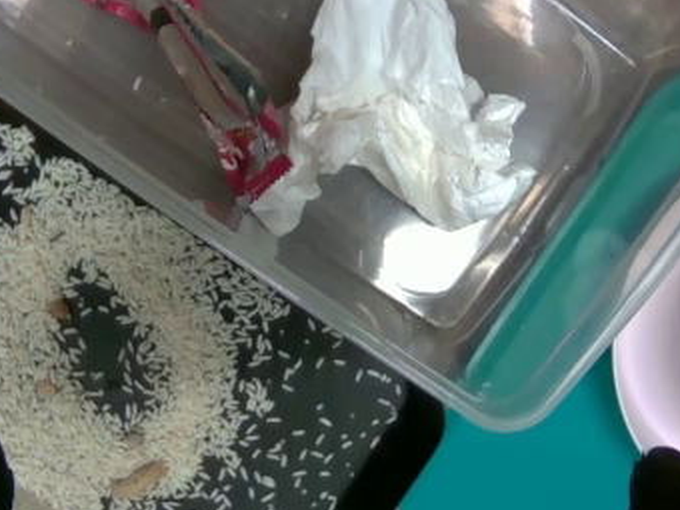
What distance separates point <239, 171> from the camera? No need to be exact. 28 cm.
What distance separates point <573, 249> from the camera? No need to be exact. 30 cm.
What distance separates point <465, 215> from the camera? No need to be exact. 29 cm.
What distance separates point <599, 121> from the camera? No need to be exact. 31 cm.
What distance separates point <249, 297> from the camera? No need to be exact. 31 cm.
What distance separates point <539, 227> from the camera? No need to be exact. 31 cm.
